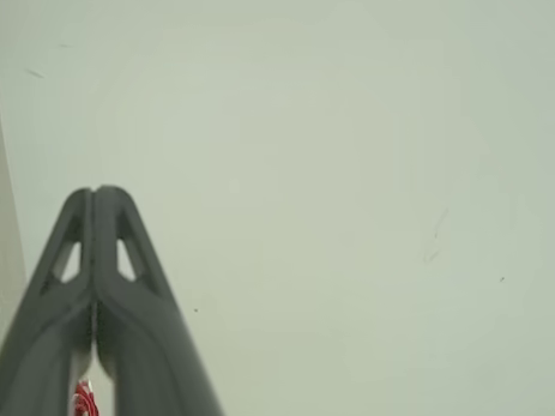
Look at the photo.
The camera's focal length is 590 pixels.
Compute the depth of the point at x=385, y=108 in camera coordinates. Report lengths in centimeters. No need to be exact.
=> Around 55cm.
If you measured from the camera, would the point at x=436, y=78 or the point at x=538, y=279 be closer?
=> The point at x=436, y=78.
What's the as-the-crow-flies distance from the point at x=384, y=82 to the point at x=436, y=78? Report lengths in centimeters. No need to be exact.
=> Around 4cm.
Could you estimate how far the point at x=384, y=82 is from the camera? Report lengths in centimeters. No need to be exact.
=> Around 53cm.
Any idea how far the point at x=385, y=108 is from the point at x=538, y=279? Report lengths in centimeters. No need to be exact.
=> Around 26cm.
